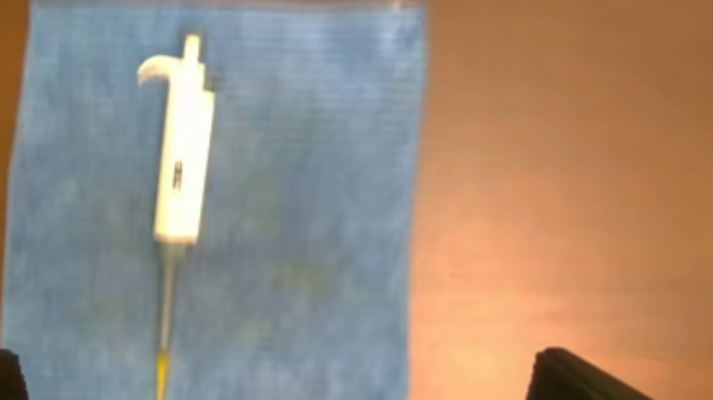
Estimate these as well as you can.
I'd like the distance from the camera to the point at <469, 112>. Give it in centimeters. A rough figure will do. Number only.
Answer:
44
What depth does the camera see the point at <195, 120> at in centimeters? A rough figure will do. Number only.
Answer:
40
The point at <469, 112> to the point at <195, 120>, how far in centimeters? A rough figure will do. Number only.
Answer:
19
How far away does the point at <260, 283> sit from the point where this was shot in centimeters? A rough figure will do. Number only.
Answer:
42
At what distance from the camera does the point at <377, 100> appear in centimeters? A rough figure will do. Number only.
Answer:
43
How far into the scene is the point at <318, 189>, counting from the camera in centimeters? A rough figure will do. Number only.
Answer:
42
